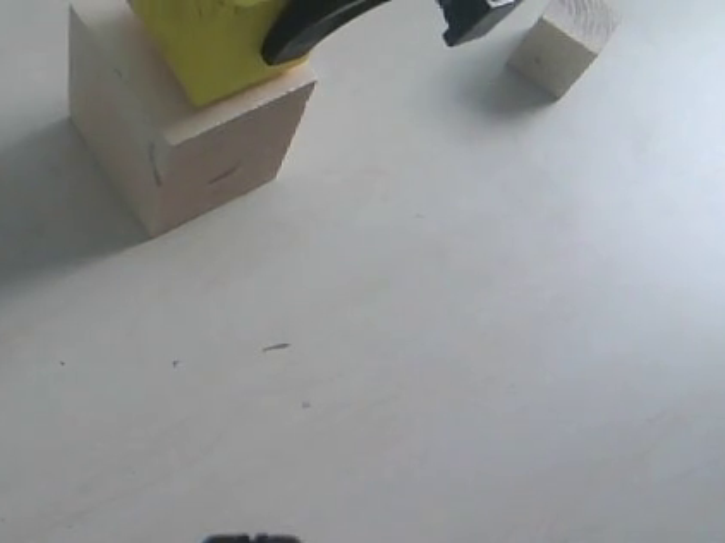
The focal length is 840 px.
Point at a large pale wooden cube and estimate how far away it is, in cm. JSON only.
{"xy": [179, 158], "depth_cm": 36.1}
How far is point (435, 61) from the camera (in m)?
0.50
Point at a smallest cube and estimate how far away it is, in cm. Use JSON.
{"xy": [572, 33], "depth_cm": 46.8}
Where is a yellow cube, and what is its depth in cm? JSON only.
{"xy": [210, 38], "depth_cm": 30.5}
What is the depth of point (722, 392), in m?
0.46
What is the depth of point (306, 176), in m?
0.45
